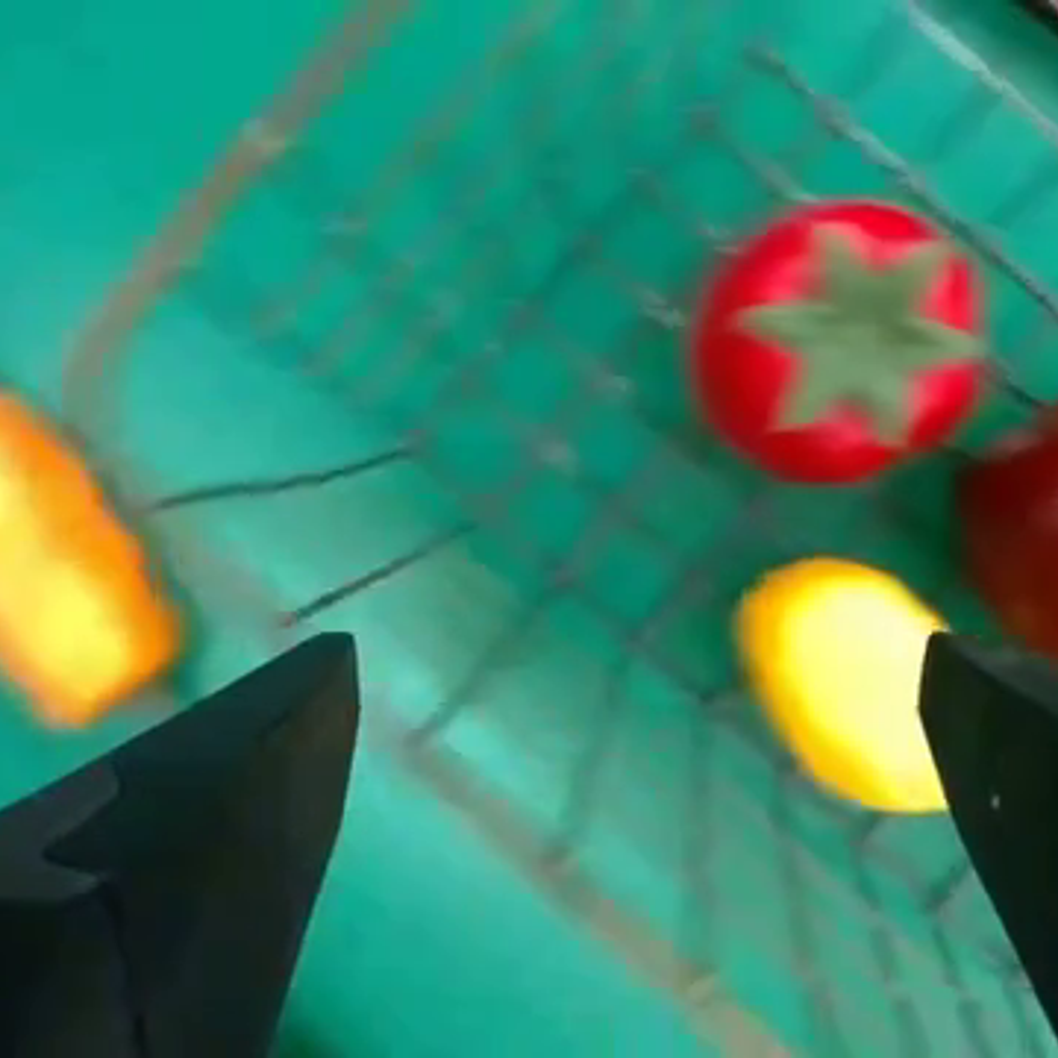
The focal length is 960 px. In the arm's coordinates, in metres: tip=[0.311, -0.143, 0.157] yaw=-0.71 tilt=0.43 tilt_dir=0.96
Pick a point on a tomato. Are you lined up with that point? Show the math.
Tomato: pixel (836, 336)
Spot straight below the gripper: (641, 626)
Offset right in the image ≈ 0.043 m
Offset up in the image ≈ 0.066 m
Image right, in the arm's axes = (cos(yaw), sin(yaw)) = (cos(-0.71), sin(-0.71)) = (0.758, -0.652)
Image up, in the arm's axes = (-sin(yaw), cos(yaw)) = (0.652, 0.758)
Move = offset right · image right + offset up · image up = 0.043 · (0.758, -0.652) + 0.066 · (0.652, 0.758) = (0.076, 0.022) m
Goal = tip + move = (0.311, -0.143) + (0.076, 0.022) = (0.387, -0.121) m
Length of the move = √(0.076² + 0.022²) = 0.079 m
Lined up (within 0.02 m)? 0.079 ≥ 0.02, so no
